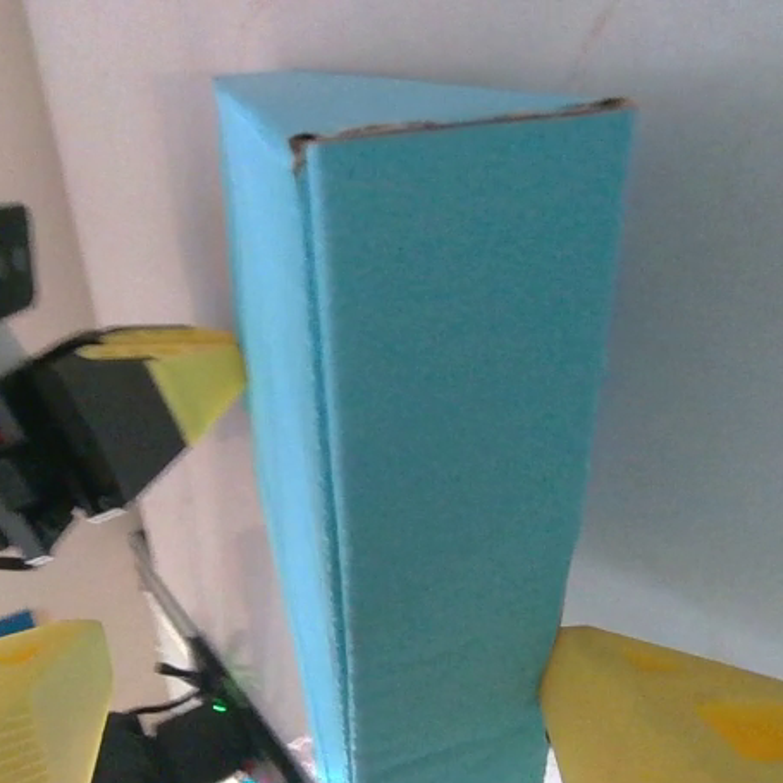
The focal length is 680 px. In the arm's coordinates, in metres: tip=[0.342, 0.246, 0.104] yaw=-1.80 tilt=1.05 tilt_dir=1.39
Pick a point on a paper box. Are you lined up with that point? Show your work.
Paper box: at (460, 431)
Where the gripper would land if it went straight down: (720, 476)
Error right in the picture ≈ 0.009 m (measured parallel to the ground, though from here the point appears left of the landing spot)
Error up in the picture ≈ 0.037 m
Picture right, in the arm's axes = (cos(yaw), sin(yaw)) = (cos(-1.80), sin(-1.80)) = (-0.227, -0.974)
Picture up, in the arm's axes = (-sin(yaw), cos(yaw)) = (0.974, -0.227)
Move = error right * picture right + error up * picture up = 0.009 * (-0.227, -0.974) + 0.037 * (0.974, -0.227) = (0.034, -0.017) m
Goal = tip + move = (0.342, 0.246) + (0.034, -0.017) = (0.376, 0.229) m
Distance to move = sqrt(0.034^2 + (-0.017)^2) = 0.038 m
Lined up (within 0.02 m)? 0.038 >= 0.02, so no
